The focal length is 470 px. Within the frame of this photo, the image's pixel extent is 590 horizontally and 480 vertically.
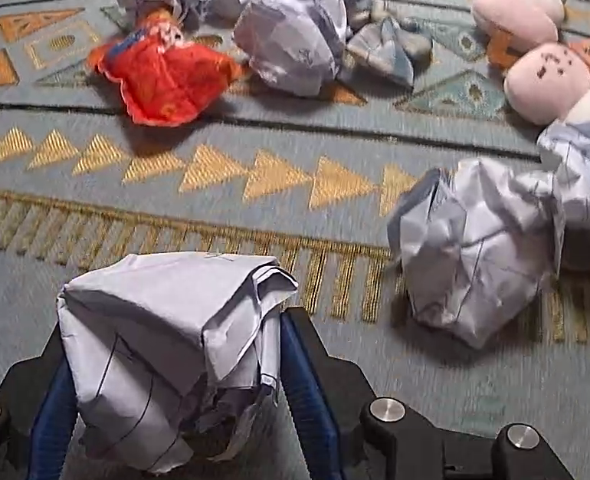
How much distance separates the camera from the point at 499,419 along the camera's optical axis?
13.4cm

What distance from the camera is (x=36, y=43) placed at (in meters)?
0.25

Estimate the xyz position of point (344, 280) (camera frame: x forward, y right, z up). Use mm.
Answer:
(162, 17, -14)

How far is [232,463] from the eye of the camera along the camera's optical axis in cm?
12.7

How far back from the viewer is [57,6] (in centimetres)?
28.3

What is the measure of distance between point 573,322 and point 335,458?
122 millimetres

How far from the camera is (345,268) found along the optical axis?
0.17 meters

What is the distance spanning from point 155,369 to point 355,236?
0.310 feet

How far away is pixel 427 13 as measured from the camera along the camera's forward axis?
0.853ft

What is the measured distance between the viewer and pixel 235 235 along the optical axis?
0.17 meters

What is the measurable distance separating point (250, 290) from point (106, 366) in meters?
0.04

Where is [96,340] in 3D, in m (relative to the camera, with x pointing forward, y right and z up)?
(0.098, -0.044, -0.024)

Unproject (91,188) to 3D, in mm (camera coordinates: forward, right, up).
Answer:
(184, -85, 21)

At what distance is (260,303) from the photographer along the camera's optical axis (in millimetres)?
114

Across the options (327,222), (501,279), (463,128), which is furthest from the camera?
(463,128)

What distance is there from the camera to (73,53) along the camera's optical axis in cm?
24.4

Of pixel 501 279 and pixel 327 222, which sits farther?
pixel 327 222

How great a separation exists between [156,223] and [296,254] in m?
0.06

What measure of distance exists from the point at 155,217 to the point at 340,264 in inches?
2.86

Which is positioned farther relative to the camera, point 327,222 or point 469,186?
point 327,222

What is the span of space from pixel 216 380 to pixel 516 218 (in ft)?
0.32

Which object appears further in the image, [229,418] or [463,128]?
[463,128]

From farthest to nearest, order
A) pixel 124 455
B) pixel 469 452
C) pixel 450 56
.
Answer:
pixel 450 56 → pixel 124 455 → pixel 469 452
